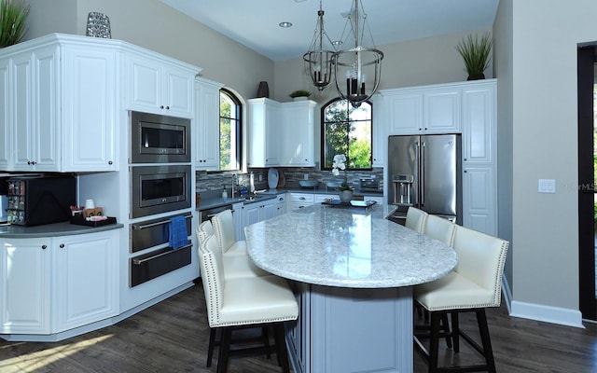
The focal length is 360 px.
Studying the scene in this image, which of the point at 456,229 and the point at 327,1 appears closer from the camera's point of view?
the point at 456,229

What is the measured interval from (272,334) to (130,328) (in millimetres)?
1200

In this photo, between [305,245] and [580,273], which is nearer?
[305,245]

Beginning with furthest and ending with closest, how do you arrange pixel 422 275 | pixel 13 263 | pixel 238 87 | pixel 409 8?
1. pixel 238 87
2. pixel 409 8
3. pixel 13 263
4. pixel 422 275

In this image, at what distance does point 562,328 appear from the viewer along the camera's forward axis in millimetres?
2982

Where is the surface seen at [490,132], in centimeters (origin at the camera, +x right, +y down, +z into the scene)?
(236, -66, 439)

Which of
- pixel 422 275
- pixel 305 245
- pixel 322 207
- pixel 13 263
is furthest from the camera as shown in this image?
pixel 322 207

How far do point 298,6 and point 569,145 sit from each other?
125 inches

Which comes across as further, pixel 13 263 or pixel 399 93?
pixel 399 93

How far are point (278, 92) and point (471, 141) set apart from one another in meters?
3.49

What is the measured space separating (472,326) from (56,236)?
338 cm

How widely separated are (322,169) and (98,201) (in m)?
3.81

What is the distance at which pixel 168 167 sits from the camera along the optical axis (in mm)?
3508

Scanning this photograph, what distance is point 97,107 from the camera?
9.68 ft

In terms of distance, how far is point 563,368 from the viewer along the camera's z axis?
7.77 feet

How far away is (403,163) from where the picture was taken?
4.73 meters

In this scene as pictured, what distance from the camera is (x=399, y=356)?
1.89 metres

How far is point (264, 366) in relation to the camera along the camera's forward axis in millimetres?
2404

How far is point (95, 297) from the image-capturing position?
116 inches

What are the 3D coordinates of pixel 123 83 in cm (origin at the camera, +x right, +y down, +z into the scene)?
(-149, -88, 304)

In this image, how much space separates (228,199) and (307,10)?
261cm

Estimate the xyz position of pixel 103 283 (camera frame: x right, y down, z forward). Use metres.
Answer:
(-1.63, 0.81, 2.98)

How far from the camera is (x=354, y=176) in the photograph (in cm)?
597
